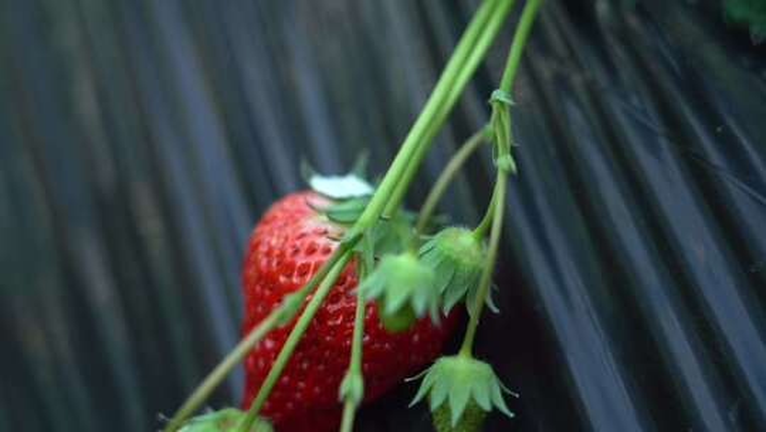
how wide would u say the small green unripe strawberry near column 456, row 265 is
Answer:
1.5 centimeters
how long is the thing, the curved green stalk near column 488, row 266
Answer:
3.2 centimeters
